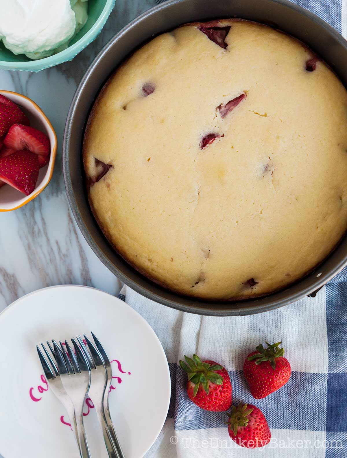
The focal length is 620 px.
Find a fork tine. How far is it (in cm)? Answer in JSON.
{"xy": [45, 365], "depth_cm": 49.2}
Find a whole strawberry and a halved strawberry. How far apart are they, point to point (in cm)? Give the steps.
Whole strawberry: pixel (207, 384), depth ≈ 48.5 cm
Halved strawberry: pixel (27, 139), depth ≈ 44.9 cm
Offset in the image plane ≈ 22.9 cm
Depth offset = 48.5 - 44.9 = 3.6 cm
Distance = sqrt(offset in the image plane^2 + depth offset^2) = sqrt(22.9^2 + 3.6^2) = 23.2 cm
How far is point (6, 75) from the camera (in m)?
0.486
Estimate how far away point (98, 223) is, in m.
0.442
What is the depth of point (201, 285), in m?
0.429
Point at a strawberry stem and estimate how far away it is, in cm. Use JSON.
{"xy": [201, 373], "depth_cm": 49.1}
